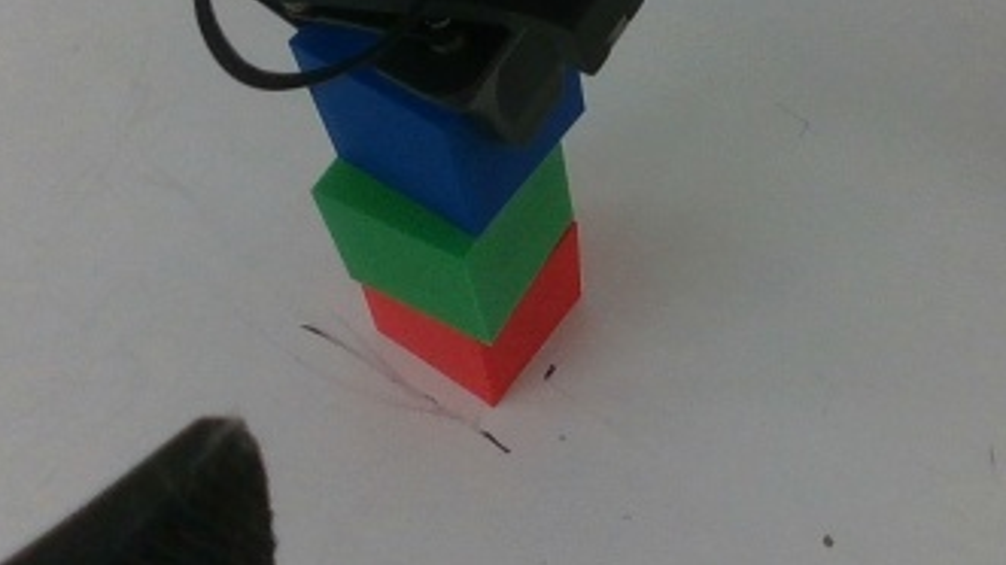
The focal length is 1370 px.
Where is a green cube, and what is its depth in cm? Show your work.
Pixel: (454, 271)
Edges: (342, 256), (557, 244)
Apparent size = √((557 - 342)² + (256 - 244)²) = 215 px
Actual size ≈ 6.4 cm
Distance from the camera = focal length · actual size / apparent size = 1370 · 6.4 / 215 = 40.8 cm
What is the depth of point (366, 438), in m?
0.446
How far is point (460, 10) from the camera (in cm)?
27.1
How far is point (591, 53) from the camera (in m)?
0.280
